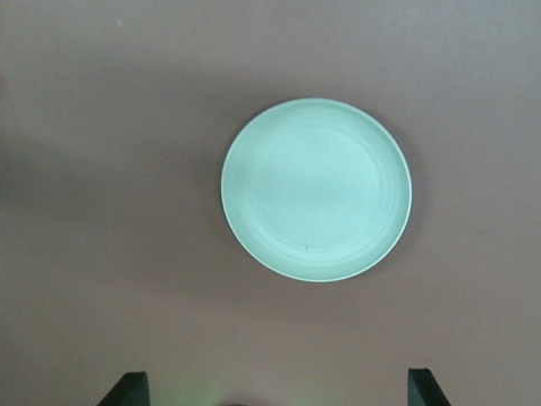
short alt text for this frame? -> Mint plate seen from above, gripper tips below
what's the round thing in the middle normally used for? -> It's normally used for serving or eating food.
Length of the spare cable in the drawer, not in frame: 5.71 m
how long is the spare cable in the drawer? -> The spare cable is 5.71 m long.
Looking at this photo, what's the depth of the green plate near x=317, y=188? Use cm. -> 53.2 cm
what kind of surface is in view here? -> Plain, smooth greyish-brown surface
